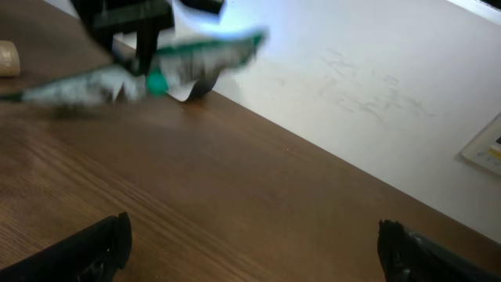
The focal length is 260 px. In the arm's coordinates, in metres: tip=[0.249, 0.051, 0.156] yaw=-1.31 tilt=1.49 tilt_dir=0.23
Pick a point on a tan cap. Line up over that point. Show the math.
Tan cap: pixel (14, 67)
Where the gripper would land: below the image
Gap right in the image ≈ -0.305 m
Gap up in the image ≈ 0.291 m
Image right, in the arm's axes = (cos(yaw), sin(yaw)) = (cos(-1.31), sin(-1.31)) = (0.258, -0.966)
Image up, in the arm's axes = (-sin(yaw), cos(yaw)) = (0.966, 0.258)
Move = gap right * image right + gap up * image up = -0.305 * (0.258, -0.966) + 0.291 * (0.966, 0.258) = (0.202, 0.370) m
New position = tip + move = (0.249, 0.051) + (0.202, 0.370) = (0.451, 0.421) m
Distance to move = sqrt(0.202^2 + 0.370^2) = 0.422 m
Lined up already (within 0.02 m)? 0.422 >= 0.02, so no
